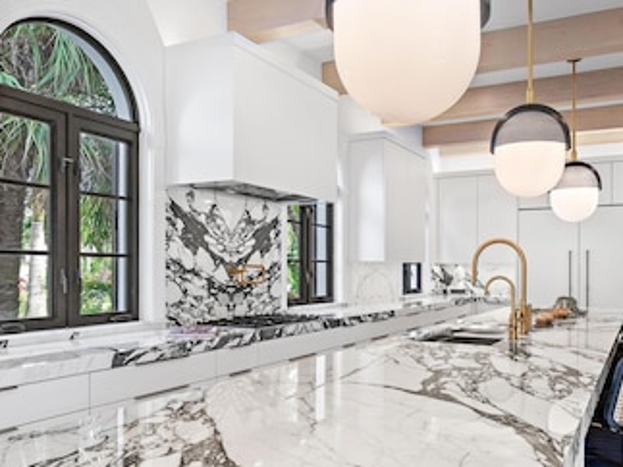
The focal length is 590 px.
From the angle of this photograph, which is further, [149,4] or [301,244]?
[301,244]

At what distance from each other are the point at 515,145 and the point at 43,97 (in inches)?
91.6

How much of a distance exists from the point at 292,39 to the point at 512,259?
4172 mm

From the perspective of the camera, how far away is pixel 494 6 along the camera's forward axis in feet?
13.0

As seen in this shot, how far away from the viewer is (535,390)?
1.41m

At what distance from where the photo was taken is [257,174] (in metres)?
3.67

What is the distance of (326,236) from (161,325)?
2.23m

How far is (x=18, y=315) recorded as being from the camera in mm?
2867

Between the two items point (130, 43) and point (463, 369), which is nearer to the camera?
point (463, 369)

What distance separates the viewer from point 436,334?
8.83 feet

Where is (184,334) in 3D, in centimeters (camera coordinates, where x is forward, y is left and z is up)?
(313, 65, -53)

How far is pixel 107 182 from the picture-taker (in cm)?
339

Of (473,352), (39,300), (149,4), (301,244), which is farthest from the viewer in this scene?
(301,244)

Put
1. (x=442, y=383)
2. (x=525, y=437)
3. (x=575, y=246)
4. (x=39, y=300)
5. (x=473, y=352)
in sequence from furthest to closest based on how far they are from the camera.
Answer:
(x=575, y=246)
(x=39, y=300)
(x=473, y=352)
(x=442, y=383)
(x=525, y=437)

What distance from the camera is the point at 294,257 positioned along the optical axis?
194 inches

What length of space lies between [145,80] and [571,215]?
3175mm

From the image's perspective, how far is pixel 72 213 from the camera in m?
3.11

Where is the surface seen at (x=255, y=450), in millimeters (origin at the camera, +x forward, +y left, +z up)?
(972, 90, -361)

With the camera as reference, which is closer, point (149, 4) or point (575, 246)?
point (149, 4)

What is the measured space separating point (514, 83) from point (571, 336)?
3473 mm

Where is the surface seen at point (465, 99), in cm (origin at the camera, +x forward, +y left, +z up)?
(570, -151, 128)

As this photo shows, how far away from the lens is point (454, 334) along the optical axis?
2684 mm

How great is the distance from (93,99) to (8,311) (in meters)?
1.21
